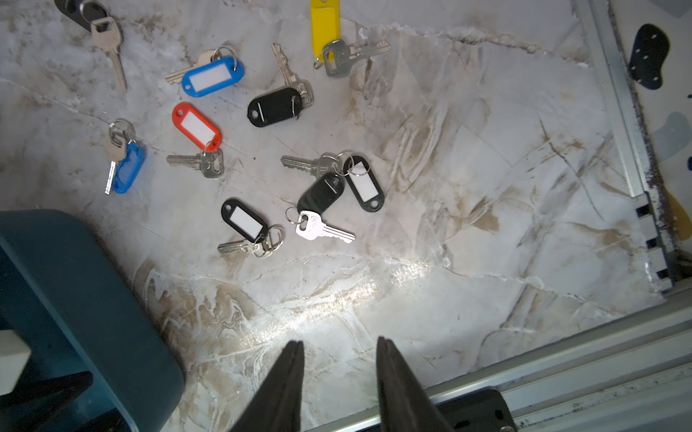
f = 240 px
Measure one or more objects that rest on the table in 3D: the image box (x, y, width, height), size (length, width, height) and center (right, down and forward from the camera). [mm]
blue key tag: [181, 57, 63, 41]; [45, 21, 18]; [-106, -104, 193] mm

